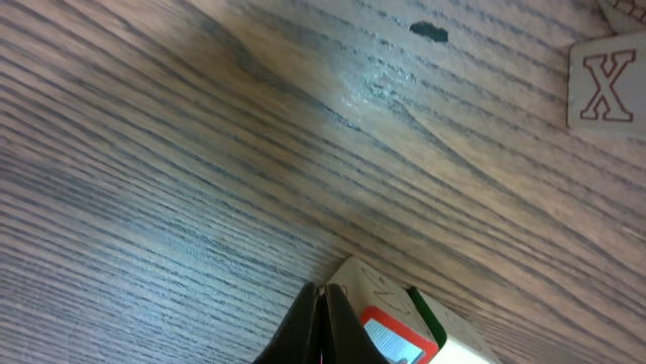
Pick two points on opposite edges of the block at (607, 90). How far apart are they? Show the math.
True span ≈ 2.8 cm
Opposite edges: (607, 38), (607, 131)
Apparent span = 131 - 38 = 93 px
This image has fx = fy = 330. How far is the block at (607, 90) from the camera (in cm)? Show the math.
Distance from the camera = focal length · true span / apparent span = 330 · 2.8 / 93 = 9.9 cm
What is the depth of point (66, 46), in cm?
9.8
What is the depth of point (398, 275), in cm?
12.8
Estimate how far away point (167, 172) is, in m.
0.110
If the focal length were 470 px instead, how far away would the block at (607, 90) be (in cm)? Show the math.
Distance from the camera = focal length · true span / apparent span = 470 · 2.8 / 93 = 14.2 cm
